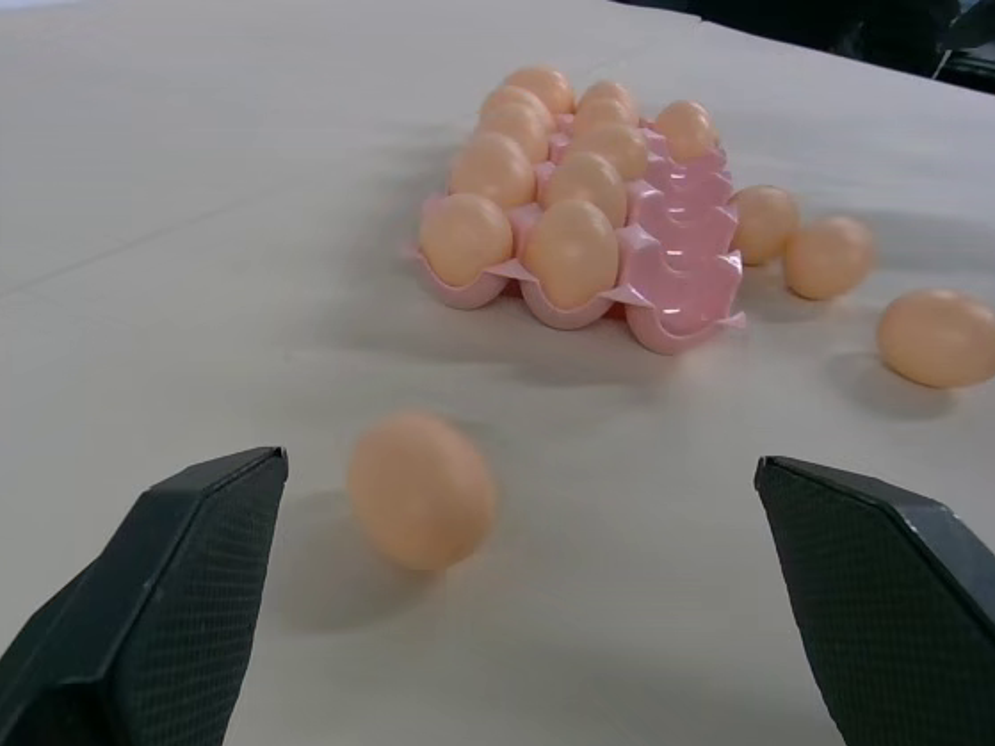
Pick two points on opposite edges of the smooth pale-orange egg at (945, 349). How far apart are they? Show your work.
Actual size ≈ 3.6 cm
Edges: (945, 291), (945, 387)
Size in the image = 387 − 291 = 96 px
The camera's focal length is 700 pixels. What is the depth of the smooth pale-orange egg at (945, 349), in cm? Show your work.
Depth = focal length × actual size ÷ size in the image = 700 × 3.6 ÷ 96 = 26.2 cm
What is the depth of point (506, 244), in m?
0.268
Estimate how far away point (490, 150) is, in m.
0.282
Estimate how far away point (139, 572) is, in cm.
6.4
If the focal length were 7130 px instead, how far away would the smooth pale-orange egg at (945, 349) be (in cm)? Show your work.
Depth = focal length × actual size ÷ size in the image = 7130 × 3.6 ÷ 96 = 267.4 cm
